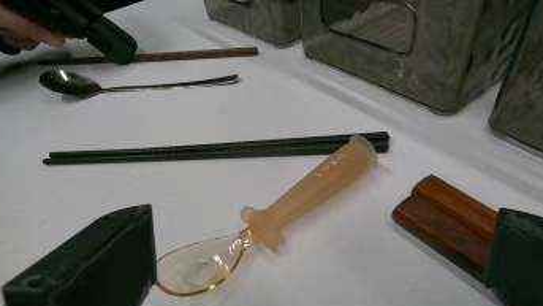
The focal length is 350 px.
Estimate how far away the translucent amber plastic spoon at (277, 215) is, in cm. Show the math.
Actual size ~ 12.9 cm
Edge pixels: (161, 289), (376, 153)
Size in pixels = sqrt((376 - 161)**2 + (289 - 153)**2) = 254 px
Distance = focal length * actual size / size in pixels = 350 * 12.9 / 254 = 17.8 cm
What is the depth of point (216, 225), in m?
0.185
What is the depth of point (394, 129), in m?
0.217
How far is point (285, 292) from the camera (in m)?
0.153
